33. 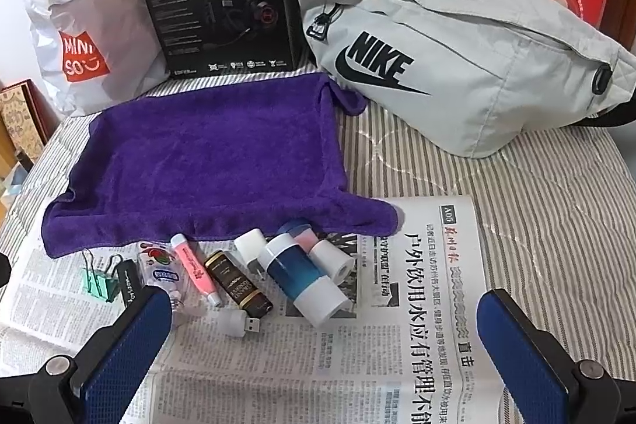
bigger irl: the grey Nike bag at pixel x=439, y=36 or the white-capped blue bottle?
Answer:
The grey Nike bag.
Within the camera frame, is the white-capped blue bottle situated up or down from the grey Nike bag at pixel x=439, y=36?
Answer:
Down.
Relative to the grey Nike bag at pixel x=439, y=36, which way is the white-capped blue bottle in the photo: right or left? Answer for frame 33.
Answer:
Left.
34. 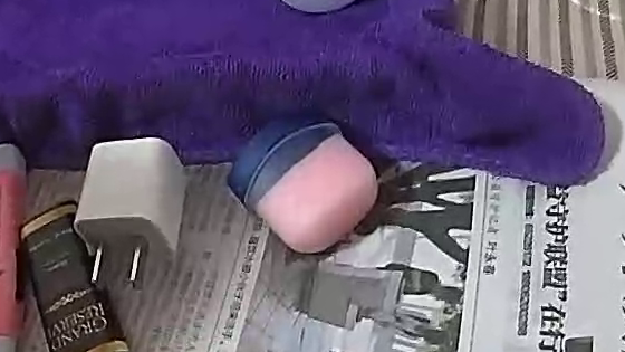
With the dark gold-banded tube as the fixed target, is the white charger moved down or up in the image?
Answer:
Down.
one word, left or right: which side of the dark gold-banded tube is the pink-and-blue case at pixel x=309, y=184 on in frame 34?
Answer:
Right.
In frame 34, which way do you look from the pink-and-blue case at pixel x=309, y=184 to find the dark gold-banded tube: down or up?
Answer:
Down.
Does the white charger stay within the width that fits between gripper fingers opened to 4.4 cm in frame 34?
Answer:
Yes.
